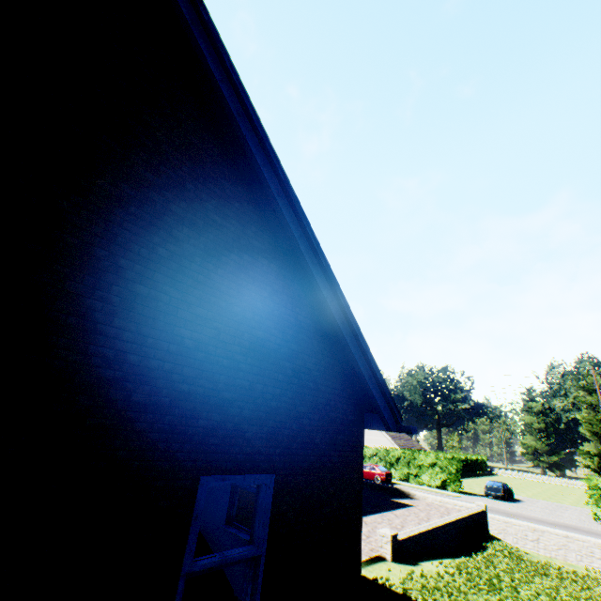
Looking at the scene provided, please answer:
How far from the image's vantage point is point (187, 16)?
3.40m

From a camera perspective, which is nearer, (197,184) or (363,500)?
(197,184)

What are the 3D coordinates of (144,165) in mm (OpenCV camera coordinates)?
(-1684, -1451, 3236)

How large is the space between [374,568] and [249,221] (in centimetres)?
911

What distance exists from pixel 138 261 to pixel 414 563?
10.8 metres

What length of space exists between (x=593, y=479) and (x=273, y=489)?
3546 cm

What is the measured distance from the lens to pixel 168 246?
3.27 meters

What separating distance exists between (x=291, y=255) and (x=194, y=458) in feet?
9.46

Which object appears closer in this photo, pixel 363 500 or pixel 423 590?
pixel 423 590

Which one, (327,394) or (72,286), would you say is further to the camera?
(327,394)

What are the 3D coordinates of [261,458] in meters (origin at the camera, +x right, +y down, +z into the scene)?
(-0.47, 1.91, 3.63)

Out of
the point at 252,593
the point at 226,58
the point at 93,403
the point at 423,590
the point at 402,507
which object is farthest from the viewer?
the point at 402,507

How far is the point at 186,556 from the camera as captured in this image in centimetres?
280

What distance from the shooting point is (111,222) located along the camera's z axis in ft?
9.46

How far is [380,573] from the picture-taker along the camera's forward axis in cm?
749

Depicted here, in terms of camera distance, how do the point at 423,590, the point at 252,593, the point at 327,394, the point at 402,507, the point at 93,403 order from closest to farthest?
the point at 93,403 < the point at 252,593 < the point at 327,394 < the point at 423,590 < the point at 402,507

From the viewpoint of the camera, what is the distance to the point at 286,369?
4227 millimetres

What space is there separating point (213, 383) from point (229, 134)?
3252 millimetres

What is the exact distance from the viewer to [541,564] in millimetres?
11875

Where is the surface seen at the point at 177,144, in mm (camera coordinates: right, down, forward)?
(-1470, -1875, 3604)

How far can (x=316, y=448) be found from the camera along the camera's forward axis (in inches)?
172

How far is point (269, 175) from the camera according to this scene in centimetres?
393

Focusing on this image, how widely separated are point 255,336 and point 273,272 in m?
1.02
